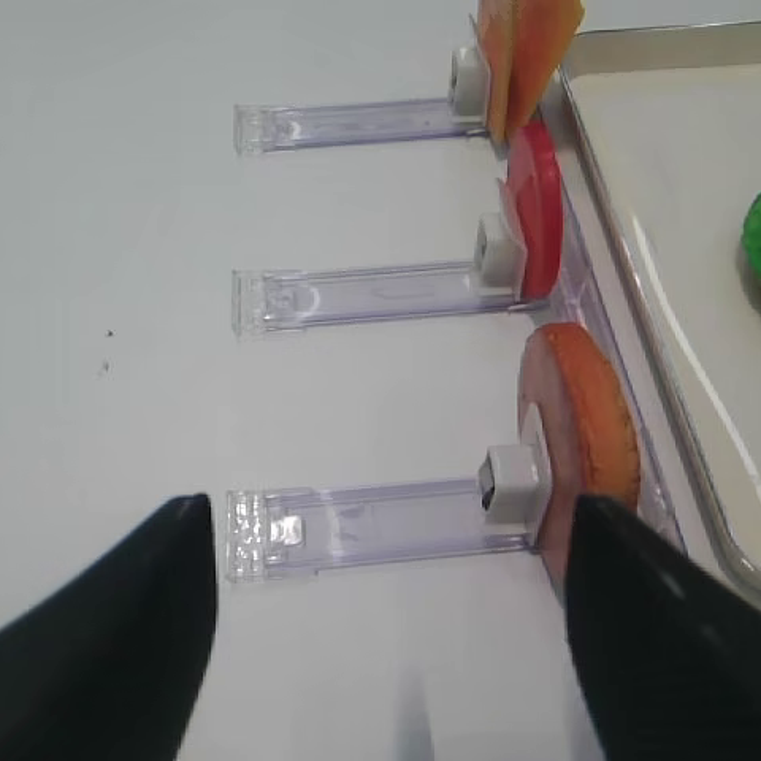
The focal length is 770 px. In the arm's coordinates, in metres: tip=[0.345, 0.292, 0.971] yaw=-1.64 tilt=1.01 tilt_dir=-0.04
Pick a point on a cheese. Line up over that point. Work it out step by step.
Cheese: at (527, 46)
Spot straight below the gripper: (414, 752)
Error right in the image ≈ 0.073 m
Error up in the image ≈ 0.329 m
Image right, in the arm's axes = (cos(yaw), sin(yaw)) = (cos(-1.64), sin(-1.64)) = (-0.069, -0.998)
Image up, in the arm's axes = (-sin(yaw), cos(yaw)) = (0.998, -0.069)
Move = error right · image right + error up · image up = 0.073 · (-0.069, -0.998) + 0.329 · (0.998, -0.069) = (0.323, -0.096) m
Goal = tip + move = (0.345, 0.292) + (0.323, -0.096) = (0.668, 0.196) m
Distance to move = √(0.323² + (-0.096)²) = 0.337 m
Lined up before the move (within 0.02 m)? 0.337 ≥ 0.02, so no
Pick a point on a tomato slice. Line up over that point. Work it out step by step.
Tomato slice: at (536, 230)
Spot straight below the gripper: (414, 752)
Error right in the image ≈ 0.064 m
Error up in the image ≈ 0.203 m
Image right, in the arm's axes = (cos(yaw), sin(yaw)) = (cos(-1.64), sin(-1.64)) = (-0.069, -0.998)
Image up, in the arm's axes = (-sin(yaw), cos(yaw)) = (0.998, -0.069)
Move = error right · image right + error up · image up = 0.064 · (-0.069, -0.998) + 0.203 · (0.998, -0.069) = (0.198, -0.078) m
Goal = tip + move = (0.345, 0.292) + (0.198, -0.078) = (0.543, 0.214) m
Distance to move = √(0.198² + (-0.078)²) = 0.213 m
Lined up before the move (within 0.02 m)? 0.213 ≥ 0.02, so no
